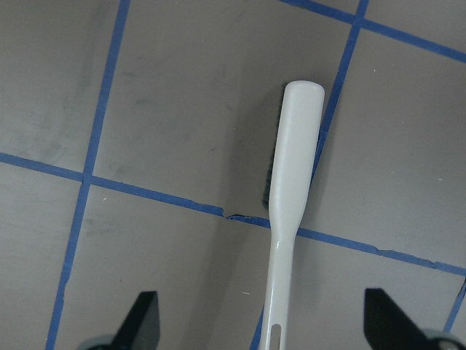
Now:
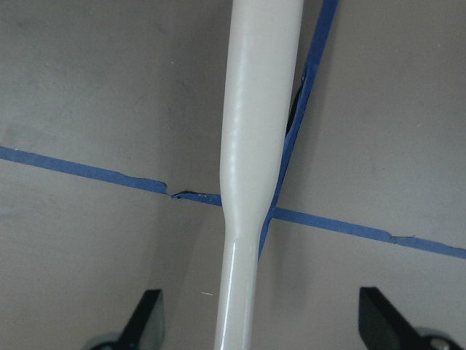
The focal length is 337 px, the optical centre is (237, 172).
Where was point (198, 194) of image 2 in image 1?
[245, 216]
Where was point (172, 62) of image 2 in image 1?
[235, 128]
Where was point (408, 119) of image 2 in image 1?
[385, 168]
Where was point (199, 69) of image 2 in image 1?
[252, 133]
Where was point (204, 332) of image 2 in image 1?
[241, 325]
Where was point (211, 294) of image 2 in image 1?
[249, 293]
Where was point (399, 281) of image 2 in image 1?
[384, 284]
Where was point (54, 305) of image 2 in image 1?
[129, 302]
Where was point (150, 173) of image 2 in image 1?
[213, 201]
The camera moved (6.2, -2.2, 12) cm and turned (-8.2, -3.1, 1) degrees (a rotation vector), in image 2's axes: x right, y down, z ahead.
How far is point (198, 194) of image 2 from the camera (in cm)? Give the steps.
Match in image 1: (245, 216)
Lens distortion: small
Without the rotation = (245, 216) rotated by (8.2, 3.1, -1) degrees = (264, 167)
Parallax in x = 264 - 198 = 66 px
Pixels from centre = 264 - 237 = 27 px
Depth = (focal length * move right - pixels from centre * move ahead) / parallax = (337 * 6.2 - 27 * 12) / 66 = (2089.4 - 324) / 66 = 1765.4 / 66 = 26.7 cm
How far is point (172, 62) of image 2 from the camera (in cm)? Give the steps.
Match in image 1: (235, 128)
Lens distortion: small
Without the rotation = (235, 128) rotated by (8.2, 3.1, -1) degrees = (252, 77)
Parallax in x = 252 - 172 = 80 px
Pixels from centre = 252 - 237 = 15 px
Depth = (focal length * move right - pixels from centre * move ahead) / parallax = (337 * 6.2 - 15 * 12) / 80 = (2089.4 - 180) / 80 = 1909.4 / 80 = 23.9 cm
